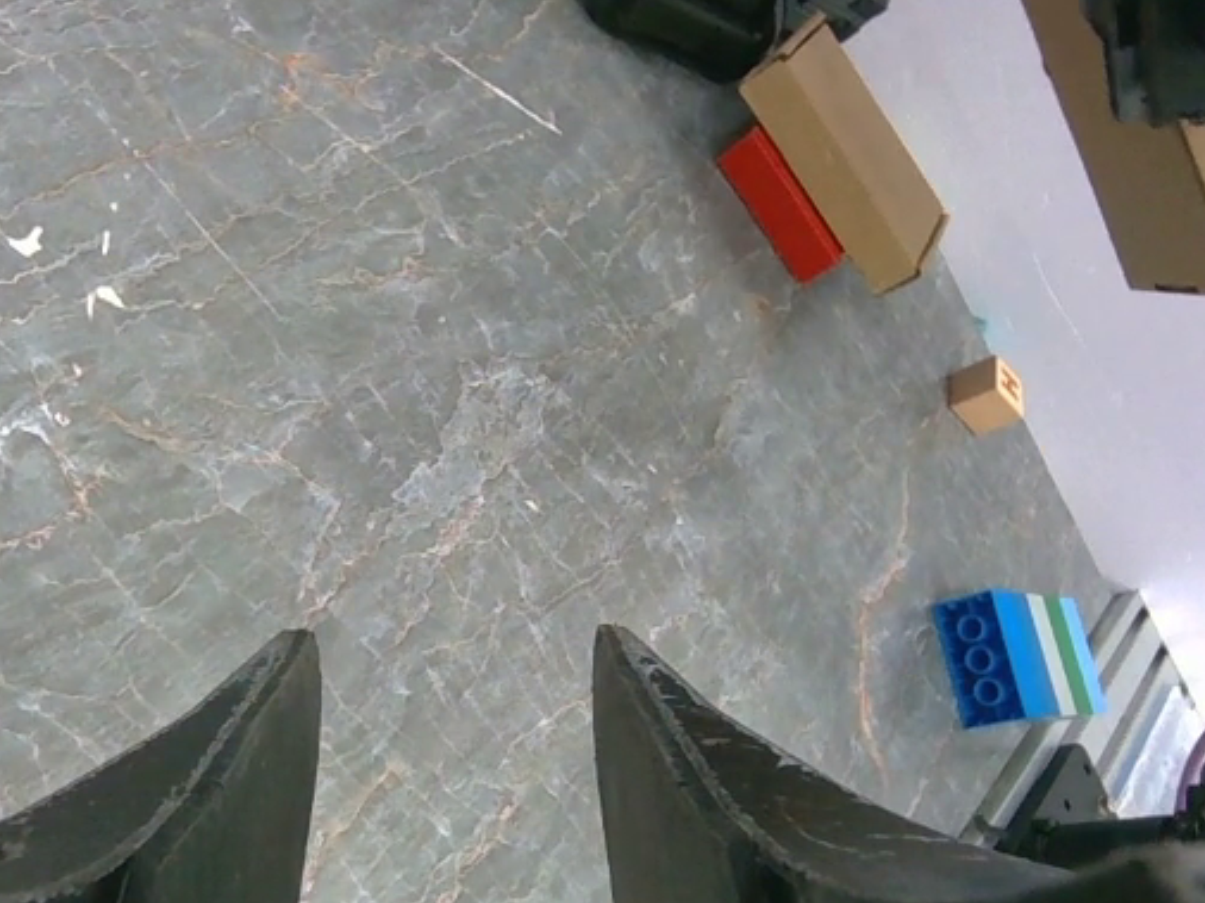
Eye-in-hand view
Reading across the image the way English is read, which one comes earlier, the blue block seen at <1015, 639> or the red block seen at <756, 165>?
=> the red block
If the red block seen at <756, 165> slides right in the image, does the sideways gap between it and the blue block seen at <1015, 639> get smaller?
=> yes
To slide the small cardboard box seen at <803, 91> away from the centre of the photo, which side of it should you push on, right or left?
=> left
In a coordinate system for this image where y increases upward, would the red block seen at <756, 165> get a lower y value than the blue block seen at <1015, 639>?
=> no
